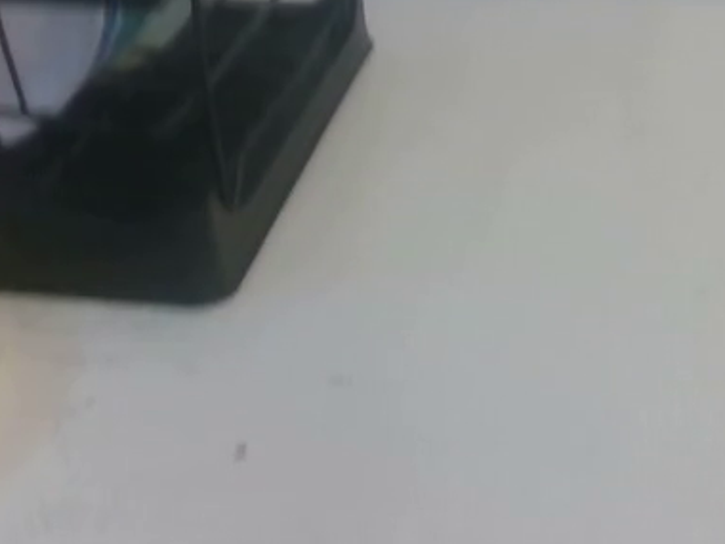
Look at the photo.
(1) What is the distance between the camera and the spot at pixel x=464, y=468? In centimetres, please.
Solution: 34.2
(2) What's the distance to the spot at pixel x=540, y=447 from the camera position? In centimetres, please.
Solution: 34.8
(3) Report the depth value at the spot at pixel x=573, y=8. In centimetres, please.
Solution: 69.0
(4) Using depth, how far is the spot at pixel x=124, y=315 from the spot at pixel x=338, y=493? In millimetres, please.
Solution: 127
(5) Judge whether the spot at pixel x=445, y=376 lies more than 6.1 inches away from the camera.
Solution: Yes
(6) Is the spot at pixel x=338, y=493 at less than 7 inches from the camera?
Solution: No
